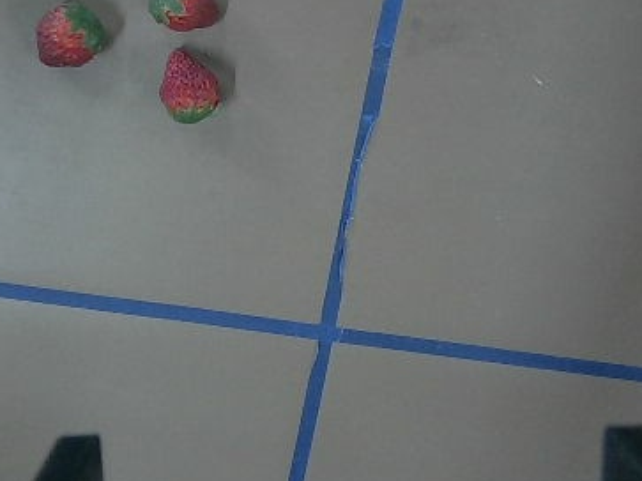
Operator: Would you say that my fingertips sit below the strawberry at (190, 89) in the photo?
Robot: yes
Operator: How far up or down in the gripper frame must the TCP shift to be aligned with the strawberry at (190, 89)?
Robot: 6.4 cm up
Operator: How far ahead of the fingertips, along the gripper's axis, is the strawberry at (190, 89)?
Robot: 26.9 cm
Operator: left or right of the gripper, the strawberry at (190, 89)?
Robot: left
